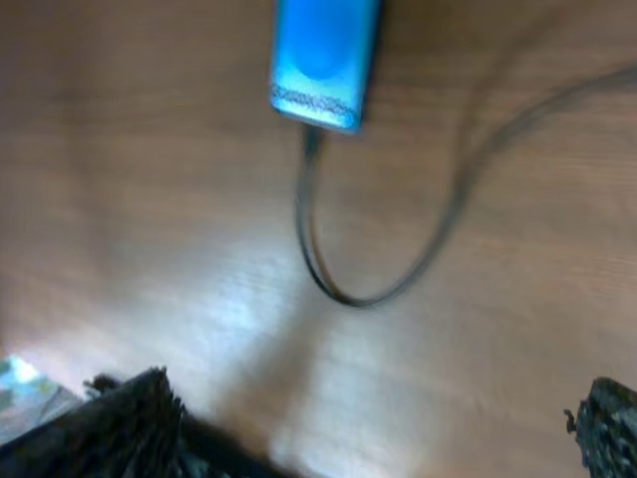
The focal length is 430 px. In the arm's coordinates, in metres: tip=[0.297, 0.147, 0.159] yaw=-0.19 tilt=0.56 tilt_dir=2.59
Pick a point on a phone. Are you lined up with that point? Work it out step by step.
Phone: pixel (325, 28)
Where the gripper would land: (540, 240)
Gap right in the picture ≈ -0.136 m
Gap up in the picture ≈ 0.119 m
Picture right, in the arm's axes = (cos(yaw), sin(yaw)) = (cos(-0.19), sin(-0.19)) = (0.982, -0.189)
Picture up, in the arm's axes = (-sin(yaw), cos(yaw)) = (0.189, 0.982)
Move = gap right × picture right + gap up × picture up = -0.136 × (0.982, -0.189) + 0.119 × (0.189, 0.982) = (-0.111, 0.143) m
Goal = tip + move = (0.297, 0.147) + (-0.111, 0.143) = (0.186, 0.290) m
Distance to move = √((-0.111)² + 0.143²) = 0.181 m
Lined up (within 0.02 m)? 0.181 ≥ 0.02, so no
